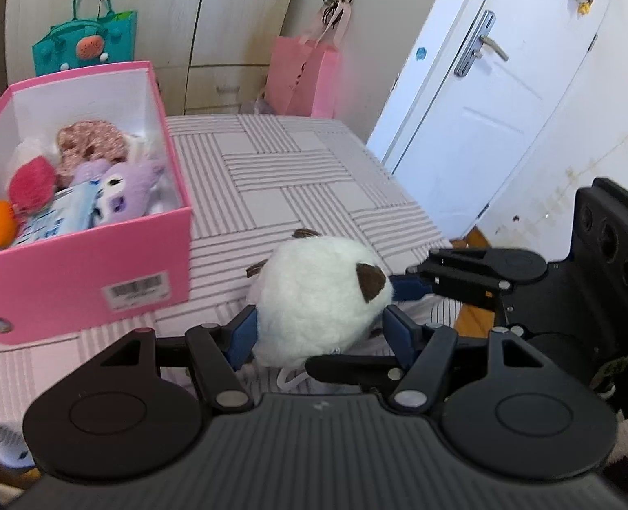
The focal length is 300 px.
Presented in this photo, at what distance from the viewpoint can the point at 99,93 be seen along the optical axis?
0.900 ft

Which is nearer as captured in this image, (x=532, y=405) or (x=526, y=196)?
(x=532, y=405)

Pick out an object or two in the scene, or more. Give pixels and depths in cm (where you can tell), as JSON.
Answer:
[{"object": "white door", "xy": [478, 123], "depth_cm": 84.3}, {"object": "red pom", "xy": [32, 184]}, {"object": "orange ball", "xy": [1, 227]}, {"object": "pink box", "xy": [91, 269], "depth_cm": 15.0}, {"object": "purple plush", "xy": [128, 188], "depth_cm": 23.3}]

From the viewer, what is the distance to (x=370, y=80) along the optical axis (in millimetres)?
694

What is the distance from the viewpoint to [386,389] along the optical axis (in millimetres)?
124

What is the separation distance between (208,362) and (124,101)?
39.2 centimetres

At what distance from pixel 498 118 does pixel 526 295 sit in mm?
1034

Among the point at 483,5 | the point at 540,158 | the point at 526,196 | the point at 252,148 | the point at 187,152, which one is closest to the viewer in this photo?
the point at 187,152

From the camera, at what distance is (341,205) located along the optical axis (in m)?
0.39

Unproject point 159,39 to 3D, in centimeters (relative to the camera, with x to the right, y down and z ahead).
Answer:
(-53.0, -72.1, 73.6)

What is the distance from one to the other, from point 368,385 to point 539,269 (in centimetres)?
12.8

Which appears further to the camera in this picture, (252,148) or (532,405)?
(252,148)

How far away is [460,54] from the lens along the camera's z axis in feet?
1.95

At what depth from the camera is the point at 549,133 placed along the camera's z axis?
39.73 inches

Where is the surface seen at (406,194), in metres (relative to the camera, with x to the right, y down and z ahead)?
(0.149, -0.097, 0.467)

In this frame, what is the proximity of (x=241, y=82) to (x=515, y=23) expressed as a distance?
1.04 metres

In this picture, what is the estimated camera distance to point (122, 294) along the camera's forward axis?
0.608 feet

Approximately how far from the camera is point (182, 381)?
0.662 feet
